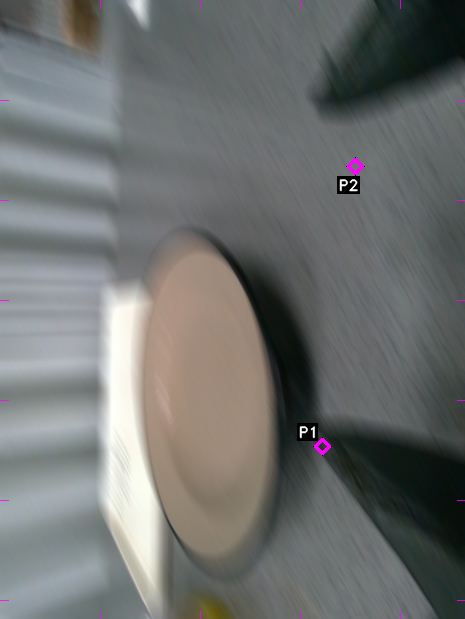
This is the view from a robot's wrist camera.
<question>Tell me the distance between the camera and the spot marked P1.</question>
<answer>9.2 centimetres.</answer>
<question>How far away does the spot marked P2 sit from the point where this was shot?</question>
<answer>21.1 centimetres.</answer>
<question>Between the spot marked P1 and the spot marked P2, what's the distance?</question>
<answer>16.9 centimetres.</answer>
